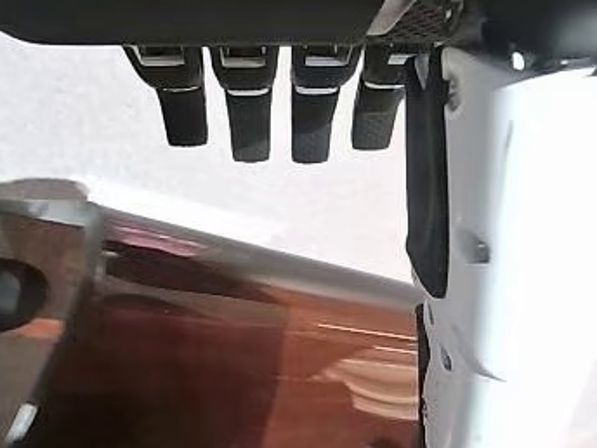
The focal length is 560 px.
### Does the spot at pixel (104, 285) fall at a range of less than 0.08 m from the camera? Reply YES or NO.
NO

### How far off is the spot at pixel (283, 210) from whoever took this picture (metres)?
0.699 m

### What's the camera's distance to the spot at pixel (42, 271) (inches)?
20.4 in

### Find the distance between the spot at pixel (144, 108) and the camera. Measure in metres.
0.599 m

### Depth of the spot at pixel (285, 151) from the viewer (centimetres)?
70.8 cm

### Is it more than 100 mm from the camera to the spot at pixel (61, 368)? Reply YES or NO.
YES

